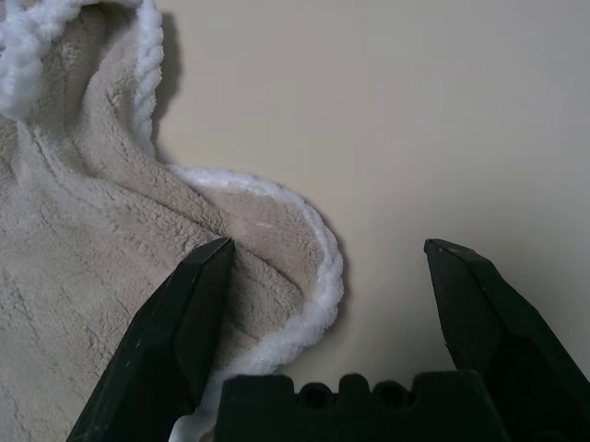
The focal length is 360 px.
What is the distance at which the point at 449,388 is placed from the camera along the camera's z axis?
0.208 feet

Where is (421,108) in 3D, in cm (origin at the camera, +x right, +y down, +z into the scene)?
(5.0, -4.3, 13.8)

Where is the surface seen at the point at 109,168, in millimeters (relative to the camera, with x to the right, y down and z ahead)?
(-67, -19, 134)

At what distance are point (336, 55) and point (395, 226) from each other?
7.4 centimetres

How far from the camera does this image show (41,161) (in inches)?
5.26

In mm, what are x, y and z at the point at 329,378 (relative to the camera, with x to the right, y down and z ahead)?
(13, 52, 118)

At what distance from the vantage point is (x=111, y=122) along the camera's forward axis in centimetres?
13.3

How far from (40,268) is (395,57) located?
0.513 feet

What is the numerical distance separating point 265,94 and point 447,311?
0.10 meters

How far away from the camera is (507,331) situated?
0.249 ft

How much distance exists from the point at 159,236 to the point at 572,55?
0.17 m

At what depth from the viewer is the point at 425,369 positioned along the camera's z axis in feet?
0.38

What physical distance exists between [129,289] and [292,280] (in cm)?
5.6

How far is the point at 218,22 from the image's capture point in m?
0.15

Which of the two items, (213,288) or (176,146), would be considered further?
(176,146)

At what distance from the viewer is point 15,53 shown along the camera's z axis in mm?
130

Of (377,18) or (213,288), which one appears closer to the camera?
(213,288)

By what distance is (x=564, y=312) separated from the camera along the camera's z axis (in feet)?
0.38

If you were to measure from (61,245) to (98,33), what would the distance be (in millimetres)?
84

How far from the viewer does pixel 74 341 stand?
0.12 m
